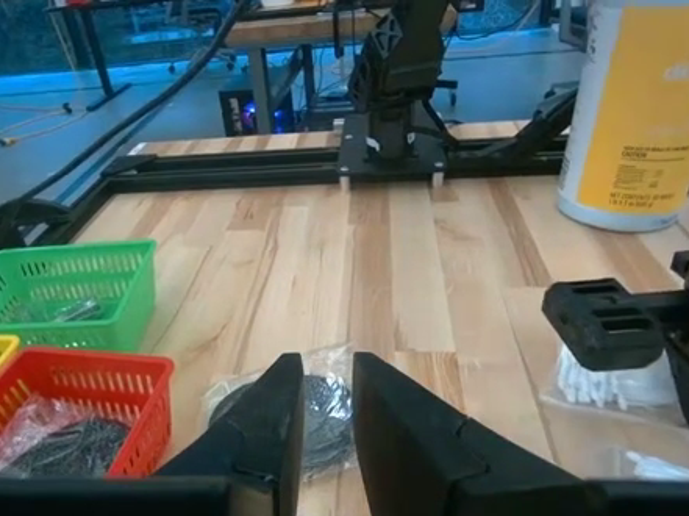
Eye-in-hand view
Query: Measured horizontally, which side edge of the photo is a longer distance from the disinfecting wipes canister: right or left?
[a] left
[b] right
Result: a
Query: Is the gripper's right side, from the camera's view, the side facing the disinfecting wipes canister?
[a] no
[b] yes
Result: b
